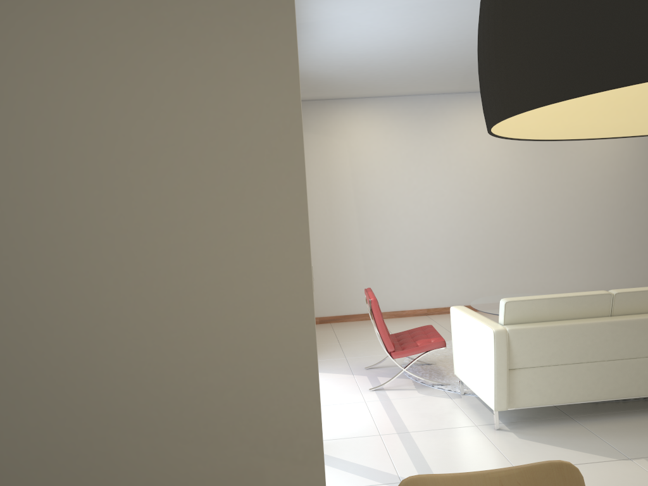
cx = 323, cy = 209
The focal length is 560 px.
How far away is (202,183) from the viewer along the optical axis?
2.11 m

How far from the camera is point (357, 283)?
8025 mm

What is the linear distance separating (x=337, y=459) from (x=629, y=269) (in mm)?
6534

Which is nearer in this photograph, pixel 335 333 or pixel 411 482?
pixel 411 482

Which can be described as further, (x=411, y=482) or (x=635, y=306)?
(x=635, y=306)

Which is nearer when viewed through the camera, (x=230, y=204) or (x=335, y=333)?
(x=230, y=204)

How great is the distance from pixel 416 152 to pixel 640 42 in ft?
25.4

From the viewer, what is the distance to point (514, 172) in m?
8.21

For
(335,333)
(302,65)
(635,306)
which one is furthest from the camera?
(335,333)

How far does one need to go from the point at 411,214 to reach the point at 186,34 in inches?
247

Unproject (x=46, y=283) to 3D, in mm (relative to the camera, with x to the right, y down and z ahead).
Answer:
(-1024, 273, 2068)

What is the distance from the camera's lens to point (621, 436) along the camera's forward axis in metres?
3.69

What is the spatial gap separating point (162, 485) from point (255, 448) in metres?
0.36

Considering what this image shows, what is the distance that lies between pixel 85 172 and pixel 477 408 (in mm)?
3508

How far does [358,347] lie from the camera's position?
6483mm

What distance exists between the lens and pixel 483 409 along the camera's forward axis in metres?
4.32

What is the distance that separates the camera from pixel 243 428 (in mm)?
2121

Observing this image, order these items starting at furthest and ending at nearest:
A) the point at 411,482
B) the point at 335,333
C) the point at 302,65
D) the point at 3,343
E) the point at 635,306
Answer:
the point at 335,333, the point at 302,65, the point at 635,306, the point at 3,343, the point at 411,482

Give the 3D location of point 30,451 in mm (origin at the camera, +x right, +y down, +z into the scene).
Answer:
(-1079, 889, 2061)

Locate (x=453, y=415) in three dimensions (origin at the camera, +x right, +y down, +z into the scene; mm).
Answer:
(980, 1557, 4243)

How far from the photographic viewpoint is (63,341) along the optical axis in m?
2.07

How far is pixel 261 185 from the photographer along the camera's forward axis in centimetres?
213

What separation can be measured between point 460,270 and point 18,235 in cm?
687
